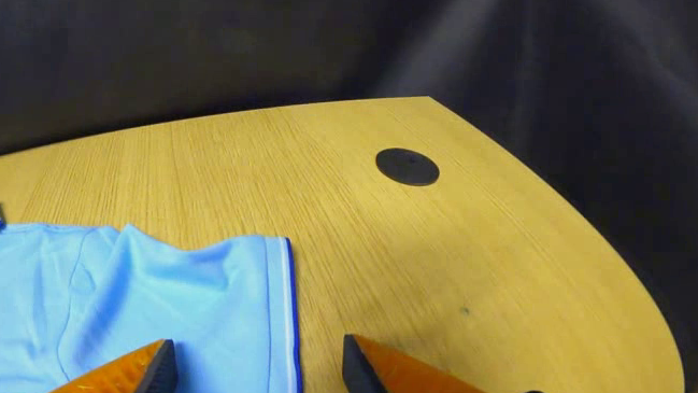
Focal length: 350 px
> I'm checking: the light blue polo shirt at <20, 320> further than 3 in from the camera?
yes
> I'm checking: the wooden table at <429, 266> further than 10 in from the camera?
no
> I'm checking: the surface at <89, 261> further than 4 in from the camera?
yes
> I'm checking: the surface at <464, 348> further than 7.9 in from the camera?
no
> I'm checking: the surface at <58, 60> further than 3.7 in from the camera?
yes
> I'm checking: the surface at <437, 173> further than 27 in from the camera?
no
